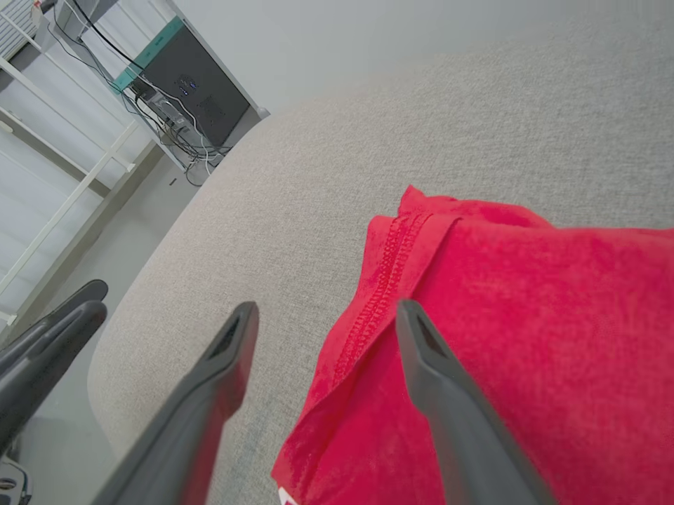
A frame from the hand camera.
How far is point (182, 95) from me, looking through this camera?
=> Roughly 1.34 m.
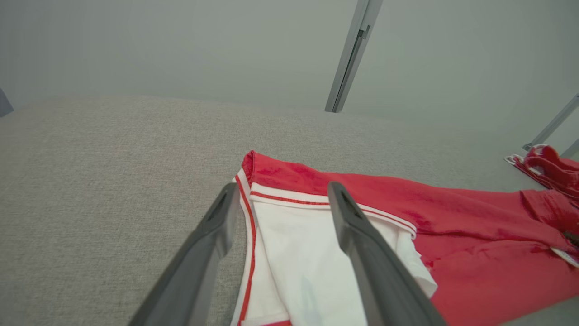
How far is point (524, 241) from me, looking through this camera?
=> Roughly 0.23 m.
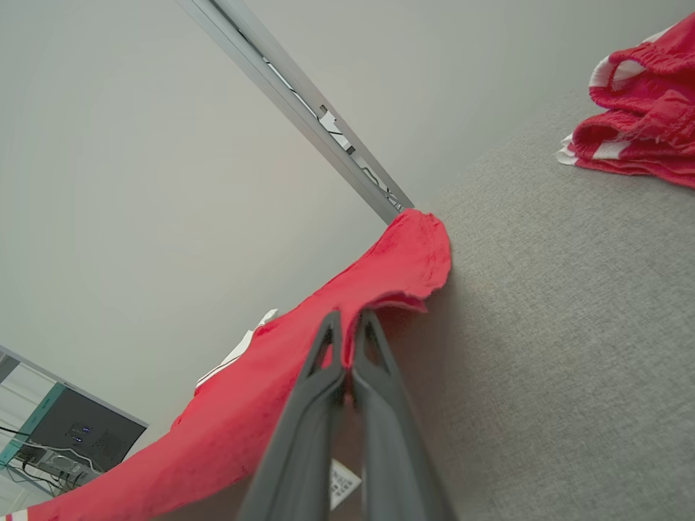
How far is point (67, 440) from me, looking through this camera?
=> Roughly 1.29 m.
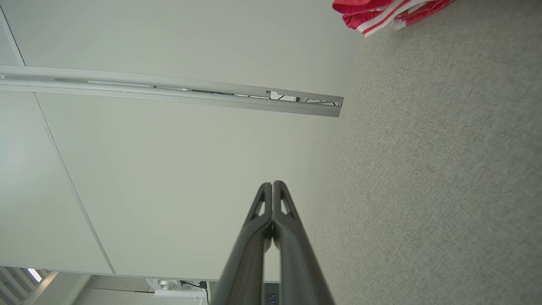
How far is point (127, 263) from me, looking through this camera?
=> Roughly 1.06 m.
